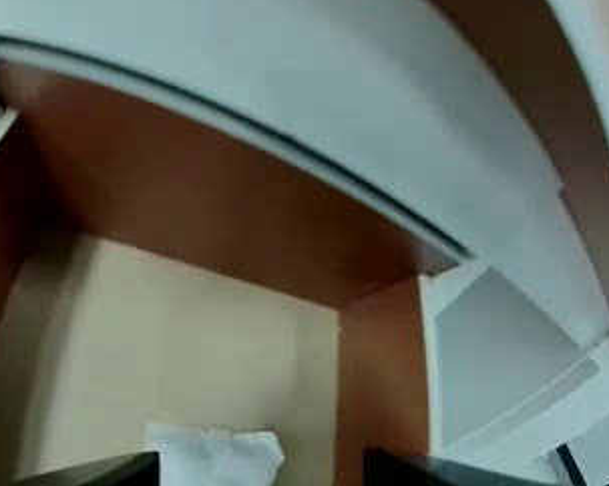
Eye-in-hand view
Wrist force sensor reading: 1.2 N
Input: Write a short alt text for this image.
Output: A robot gripper above an open drawer holding a crumpled white item.
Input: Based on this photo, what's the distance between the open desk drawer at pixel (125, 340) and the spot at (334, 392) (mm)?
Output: Around 186 mm.
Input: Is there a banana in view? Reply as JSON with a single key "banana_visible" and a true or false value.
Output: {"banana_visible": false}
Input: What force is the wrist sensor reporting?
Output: The wrist sensor is reporting a force of 1.2 N.
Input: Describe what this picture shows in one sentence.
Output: A wide-angle view looks down into an open wooden drawer with reddish-brown sides and a pale bottom, where a crumpled white item lies near the dark tips of a gripper.
